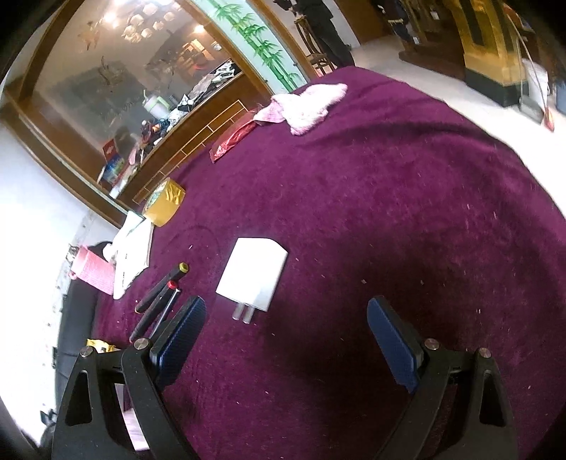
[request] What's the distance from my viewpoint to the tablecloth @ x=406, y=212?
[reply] 6.0 in
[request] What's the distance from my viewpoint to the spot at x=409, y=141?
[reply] 7.2 in
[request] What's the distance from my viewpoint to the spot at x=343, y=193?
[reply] 7.8 in
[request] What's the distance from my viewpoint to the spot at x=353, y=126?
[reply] 9.4 in
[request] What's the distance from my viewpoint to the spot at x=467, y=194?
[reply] 4.9 in
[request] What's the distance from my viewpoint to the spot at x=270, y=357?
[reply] 6.0 in
